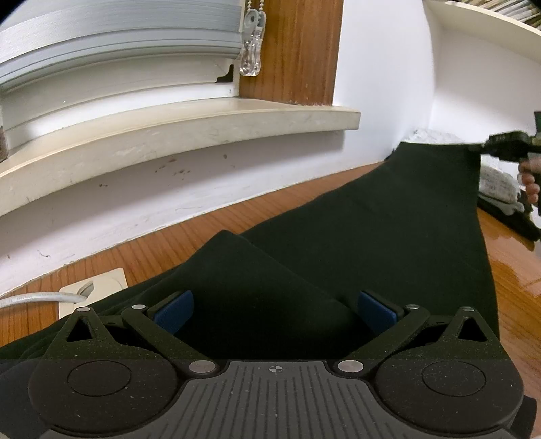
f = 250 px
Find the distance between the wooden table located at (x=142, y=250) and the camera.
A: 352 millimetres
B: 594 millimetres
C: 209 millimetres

C: 209 millimetres

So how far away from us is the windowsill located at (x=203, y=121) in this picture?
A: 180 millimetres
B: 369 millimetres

A: 180 millimetres

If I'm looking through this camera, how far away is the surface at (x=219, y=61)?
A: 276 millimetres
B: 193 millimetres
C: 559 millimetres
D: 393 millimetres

A: 276 millimetres

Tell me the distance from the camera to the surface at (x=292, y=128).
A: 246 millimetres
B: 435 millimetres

A: 246 millimetres

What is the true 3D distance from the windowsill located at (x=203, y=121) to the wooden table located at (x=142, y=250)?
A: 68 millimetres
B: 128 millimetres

B: 128 millimetres

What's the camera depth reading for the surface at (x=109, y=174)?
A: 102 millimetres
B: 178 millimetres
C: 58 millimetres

B: 178 millimetres

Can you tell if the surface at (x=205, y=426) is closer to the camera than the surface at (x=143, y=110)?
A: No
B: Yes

B: Yes

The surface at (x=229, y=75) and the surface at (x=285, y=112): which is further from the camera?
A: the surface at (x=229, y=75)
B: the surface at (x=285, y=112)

A: the surface at (x=229, y=75)

